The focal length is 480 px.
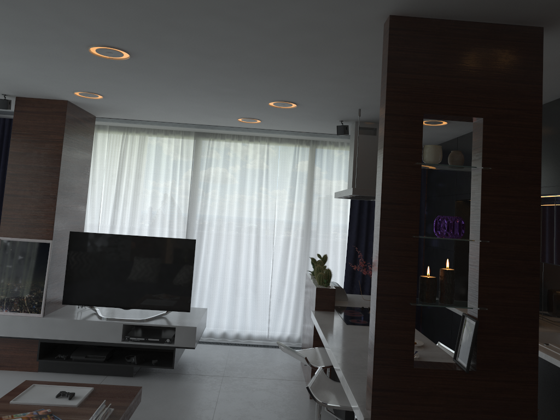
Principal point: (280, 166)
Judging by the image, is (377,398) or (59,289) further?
(59,289)

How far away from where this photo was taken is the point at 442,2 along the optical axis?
6.82 ft

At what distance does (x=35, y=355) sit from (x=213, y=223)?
2.41m

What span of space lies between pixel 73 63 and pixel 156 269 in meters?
2.19

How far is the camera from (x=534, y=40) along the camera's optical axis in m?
2.25

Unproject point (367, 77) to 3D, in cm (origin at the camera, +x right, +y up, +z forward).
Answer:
(59, 60, 325)

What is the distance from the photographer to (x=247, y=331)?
599cm

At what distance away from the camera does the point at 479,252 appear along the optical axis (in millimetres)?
2148

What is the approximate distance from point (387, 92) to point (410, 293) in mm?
905

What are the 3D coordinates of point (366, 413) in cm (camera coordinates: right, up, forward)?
(38, -108, 211)

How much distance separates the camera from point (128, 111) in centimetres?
503

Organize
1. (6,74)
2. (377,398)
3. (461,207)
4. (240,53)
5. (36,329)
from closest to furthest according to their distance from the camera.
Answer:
1. (377,398)
2. (240,53)
3. (6,74)
4. (36,329)
5. (461,207)

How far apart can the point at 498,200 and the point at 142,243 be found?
11.5ft

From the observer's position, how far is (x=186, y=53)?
9.84ft

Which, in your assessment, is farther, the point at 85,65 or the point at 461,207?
the point at 461,207

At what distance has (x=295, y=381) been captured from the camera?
4644mm

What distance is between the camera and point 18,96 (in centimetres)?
466

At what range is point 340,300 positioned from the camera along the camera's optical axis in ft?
16.0

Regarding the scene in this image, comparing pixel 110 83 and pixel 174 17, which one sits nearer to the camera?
pixel 174 17

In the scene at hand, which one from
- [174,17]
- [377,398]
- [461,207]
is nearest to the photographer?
[377,398]

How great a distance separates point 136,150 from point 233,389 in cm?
322

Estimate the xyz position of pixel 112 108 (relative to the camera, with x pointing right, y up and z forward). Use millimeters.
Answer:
(-1716, 597, 4947)

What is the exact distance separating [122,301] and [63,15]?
9.93ft
